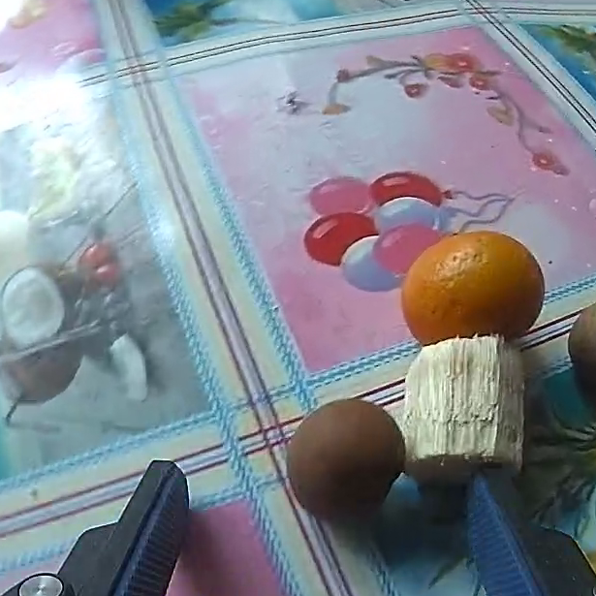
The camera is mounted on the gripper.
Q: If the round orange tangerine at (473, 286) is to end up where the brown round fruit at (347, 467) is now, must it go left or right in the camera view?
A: left
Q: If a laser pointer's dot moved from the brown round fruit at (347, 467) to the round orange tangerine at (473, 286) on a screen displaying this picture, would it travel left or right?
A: right
